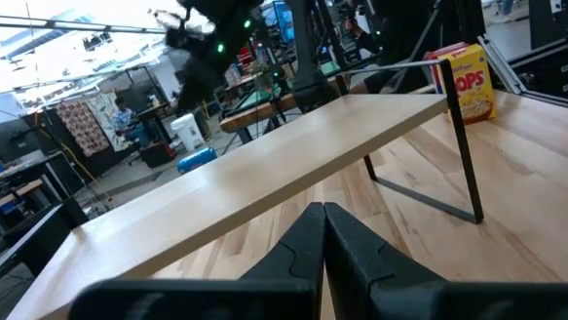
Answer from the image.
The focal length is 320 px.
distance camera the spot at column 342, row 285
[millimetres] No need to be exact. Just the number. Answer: 78
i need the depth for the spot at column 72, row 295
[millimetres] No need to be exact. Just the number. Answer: 227
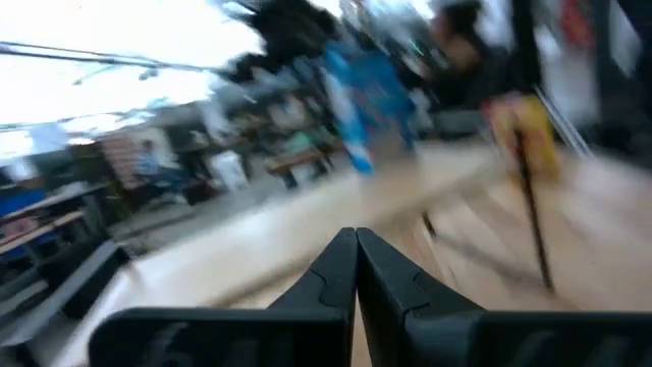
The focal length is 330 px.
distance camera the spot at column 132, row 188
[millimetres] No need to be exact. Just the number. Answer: 4594
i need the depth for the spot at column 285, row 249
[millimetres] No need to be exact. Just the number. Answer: 289
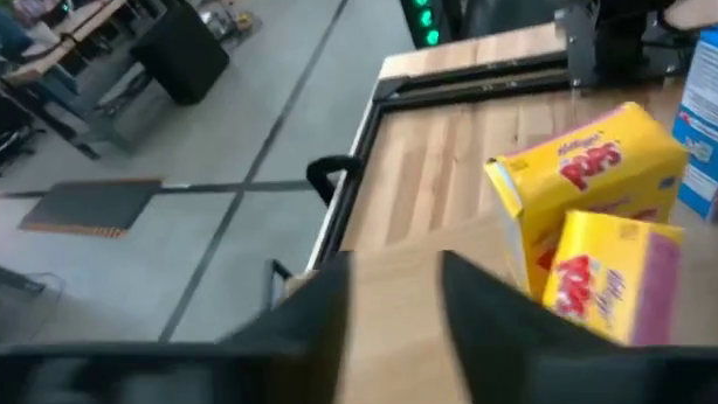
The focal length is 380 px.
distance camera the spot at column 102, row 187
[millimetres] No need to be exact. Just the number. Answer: 2973
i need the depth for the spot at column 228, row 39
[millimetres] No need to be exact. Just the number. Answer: 4037
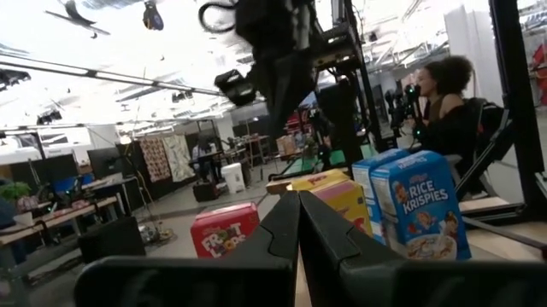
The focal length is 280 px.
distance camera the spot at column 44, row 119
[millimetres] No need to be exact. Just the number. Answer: 4614
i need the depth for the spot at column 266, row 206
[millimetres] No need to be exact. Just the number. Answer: 4546
